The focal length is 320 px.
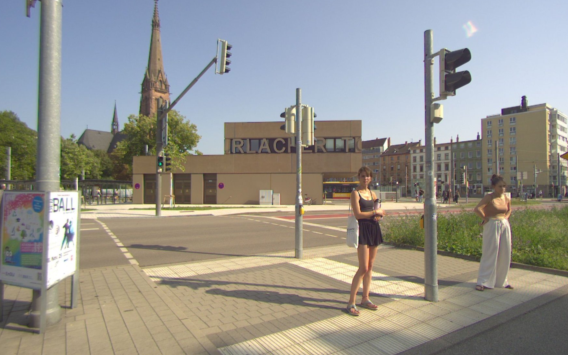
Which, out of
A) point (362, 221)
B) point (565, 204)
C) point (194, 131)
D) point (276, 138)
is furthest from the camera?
point (194, 131)

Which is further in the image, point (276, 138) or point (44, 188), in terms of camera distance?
point (276, 138)

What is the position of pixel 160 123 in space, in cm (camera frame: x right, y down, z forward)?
(-720, -305, 1876)

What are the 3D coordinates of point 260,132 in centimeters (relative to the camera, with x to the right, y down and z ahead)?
(-216, -404, 3014)

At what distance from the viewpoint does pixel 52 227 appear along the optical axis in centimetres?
316

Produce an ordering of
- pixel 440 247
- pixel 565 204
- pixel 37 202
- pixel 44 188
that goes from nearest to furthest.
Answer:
pixel 37 202 → pixel 44 188 → pixel 440 247 → pixel 565 204

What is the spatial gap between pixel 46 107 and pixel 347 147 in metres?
30.3

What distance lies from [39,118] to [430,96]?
14.6ft

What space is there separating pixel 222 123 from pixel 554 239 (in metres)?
26.9

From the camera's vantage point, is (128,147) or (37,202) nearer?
(37,202)

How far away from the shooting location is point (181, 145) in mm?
79338

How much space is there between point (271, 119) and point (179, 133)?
52.5 m

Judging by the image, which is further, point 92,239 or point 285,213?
point 285,213

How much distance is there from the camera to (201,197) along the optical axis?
30525mm

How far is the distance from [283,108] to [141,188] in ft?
91.8

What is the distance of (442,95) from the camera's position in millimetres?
4078

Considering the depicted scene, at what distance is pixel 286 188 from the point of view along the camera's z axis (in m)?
29.8

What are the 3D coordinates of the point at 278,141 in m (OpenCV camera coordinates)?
(-0.51, -3.26, 30.25)

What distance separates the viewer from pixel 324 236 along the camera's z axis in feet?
31.1

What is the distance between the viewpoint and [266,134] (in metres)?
30.1

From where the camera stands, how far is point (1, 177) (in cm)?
7713

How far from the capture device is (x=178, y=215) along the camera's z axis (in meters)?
16.3

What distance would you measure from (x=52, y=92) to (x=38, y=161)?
0.67 metres
